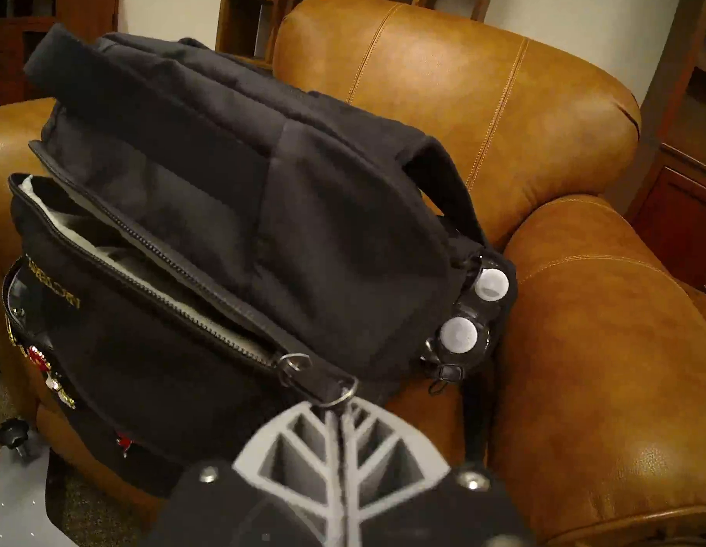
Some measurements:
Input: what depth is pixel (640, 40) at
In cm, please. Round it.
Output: Approximately 132 cm.
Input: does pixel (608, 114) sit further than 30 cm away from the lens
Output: yes
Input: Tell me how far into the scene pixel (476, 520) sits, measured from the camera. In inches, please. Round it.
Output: The camera is 2 in from pixel (476, 520).
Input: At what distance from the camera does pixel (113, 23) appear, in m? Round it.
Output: Estimated at 2.05 m.
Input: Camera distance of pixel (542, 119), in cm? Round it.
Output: The camera is 69 cm from pixel (542, 119).
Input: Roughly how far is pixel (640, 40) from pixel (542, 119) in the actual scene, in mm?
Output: Straight line: 1228 mm.
